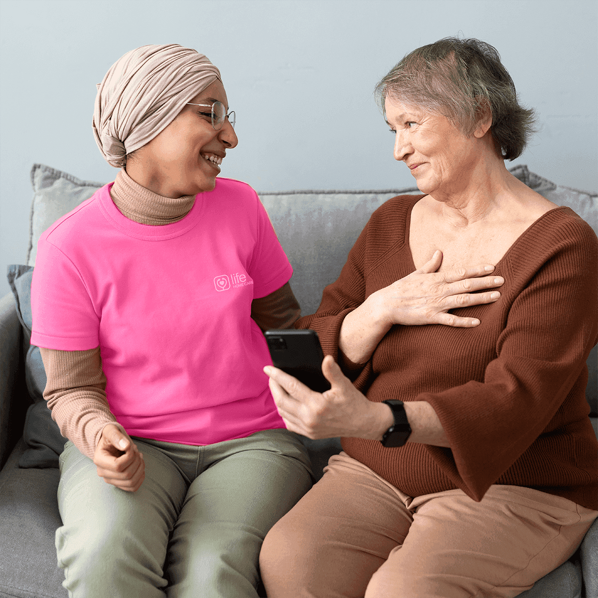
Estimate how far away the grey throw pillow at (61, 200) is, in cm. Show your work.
Opposite edges: (99, 182), (28, 265)
Actual size ≈ 31.6 cm
Apparent size = √((99 − 28)² + (265 − 182)²) = 109 px
Focal length ≈ 590 px
Depth = focal length × actual size ÷ apparent size = 590 × 31.6 ÷ 109 = 171.0 cm
